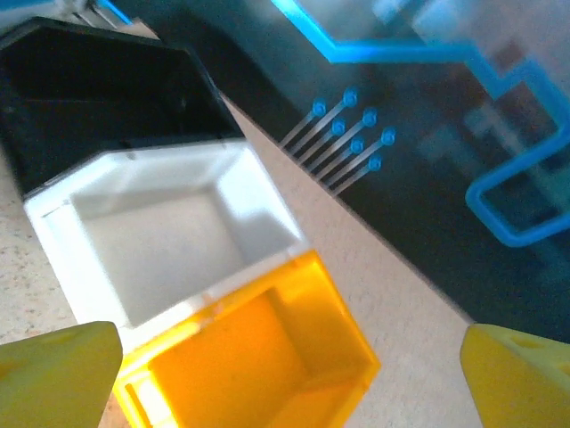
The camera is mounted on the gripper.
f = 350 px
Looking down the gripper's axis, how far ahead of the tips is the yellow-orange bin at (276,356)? About 163 millimeters along the axis.
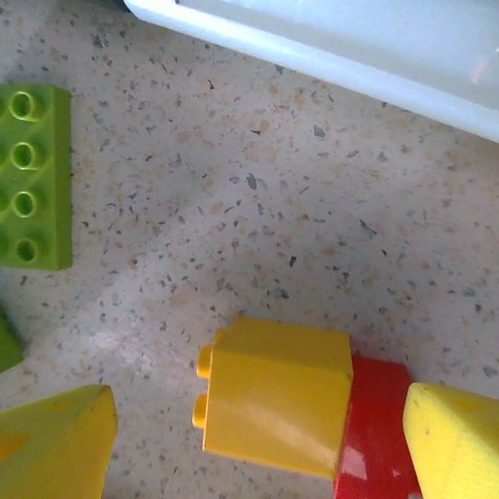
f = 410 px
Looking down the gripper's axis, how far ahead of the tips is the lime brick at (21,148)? About 68 millimeters along the axis.
